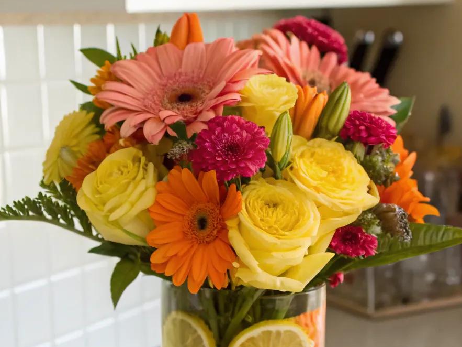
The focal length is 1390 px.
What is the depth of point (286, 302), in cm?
103.8
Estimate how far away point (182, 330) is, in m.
1.057
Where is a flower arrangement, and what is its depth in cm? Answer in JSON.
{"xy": [238, 230], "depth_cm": 95.4}
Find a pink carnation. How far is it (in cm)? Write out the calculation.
Position in the image: (231, 148)
Edges: (191, 153), (268, 143)
Size in the image = sqrt((268 - 191)^2 + (153 - 143)^2) = 78 px
True size: about 5.3 cm
Depth = focal length * true size / size in the image = 1390 * 5.3 / 78 = 94.4 cm
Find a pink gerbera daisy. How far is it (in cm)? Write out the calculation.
Position in the image: (176, 87)
Edges: (102, 114), (258, 59)
Size in the image = sqrt((258 - 102)^2 + (114 - 59)^2) = 165 px
True size: about 11.7 cm
Depth = focal length * true size / size in the image = 1390 * 11.7 / 165 = 98.6 cm
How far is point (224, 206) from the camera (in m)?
0.954
